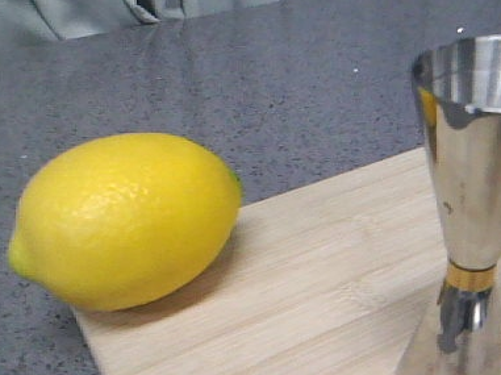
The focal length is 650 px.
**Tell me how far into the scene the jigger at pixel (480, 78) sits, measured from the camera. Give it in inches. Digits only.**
6.9

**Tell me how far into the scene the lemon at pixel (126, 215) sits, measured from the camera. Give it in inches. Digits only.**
9.1

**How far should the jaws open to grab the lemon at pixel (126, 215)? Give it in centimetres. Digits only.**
7.1

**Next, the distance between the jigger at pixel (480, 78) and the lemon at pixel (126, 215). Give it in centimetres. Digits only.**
13.0

